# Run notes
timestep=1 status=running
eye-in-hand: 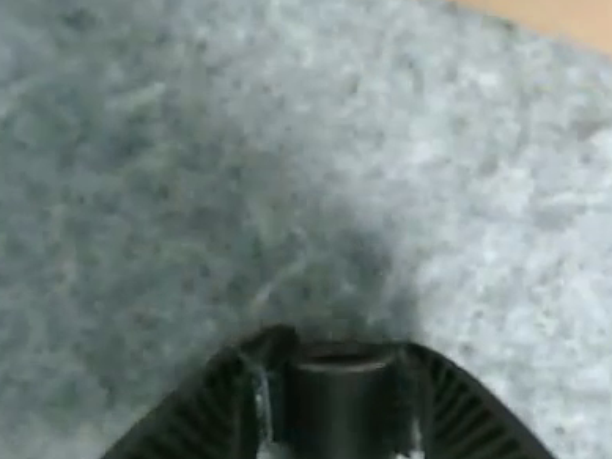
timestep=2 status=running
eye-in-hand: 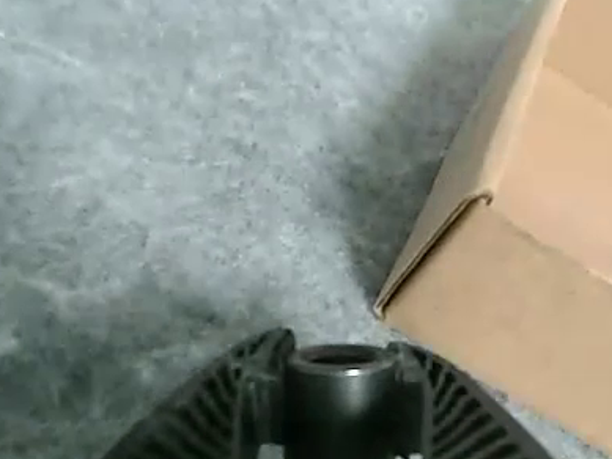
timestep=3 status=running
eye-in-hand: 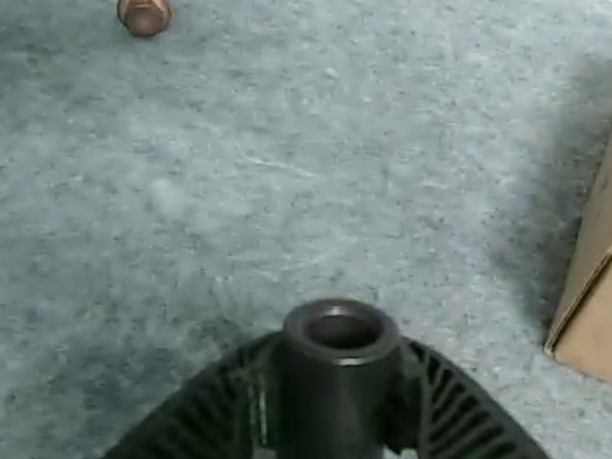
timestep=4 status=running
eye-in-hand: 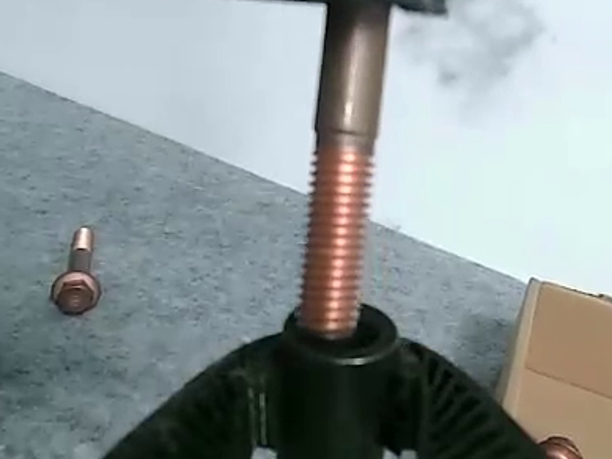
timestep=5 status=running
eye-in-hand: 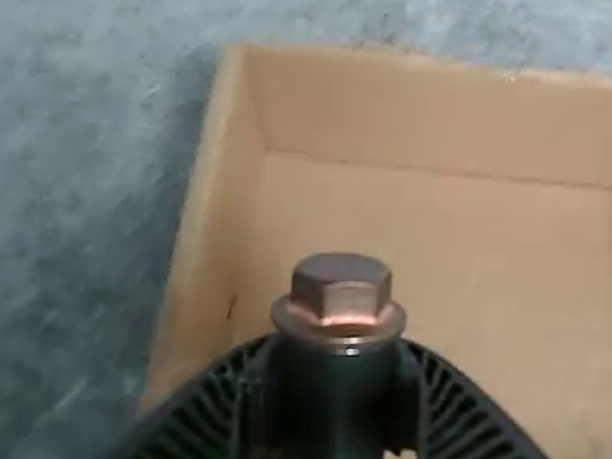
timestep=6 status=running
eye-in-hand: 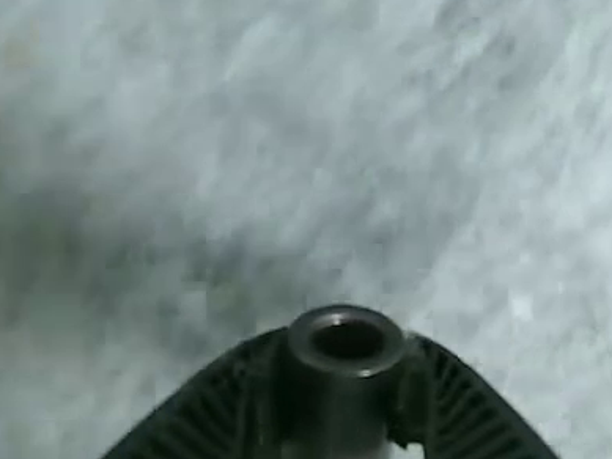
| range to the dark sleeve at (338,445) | 115 mm |
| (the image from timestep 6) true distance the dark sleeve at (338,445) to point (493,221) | 60 mm |
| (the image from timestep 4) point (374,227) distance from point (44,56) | 320 mm |
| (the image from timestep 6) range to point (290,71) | 135 mm |
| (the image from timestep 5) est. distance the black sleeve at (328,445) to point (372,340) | 19 mm |
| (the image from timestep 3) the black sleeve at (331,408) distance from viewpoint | 111 mm |
